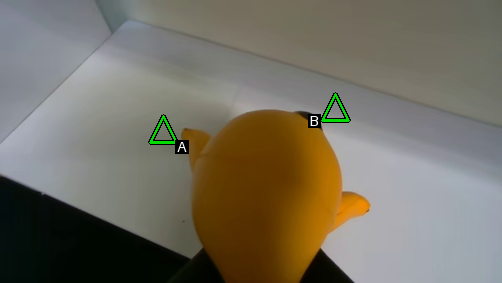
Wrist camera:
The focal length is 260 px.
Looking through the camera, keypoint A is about 21.4 cm away.
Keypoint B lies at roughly 22.9 cm from the camera.
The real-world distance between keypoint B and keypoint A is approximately 15.1 cm.
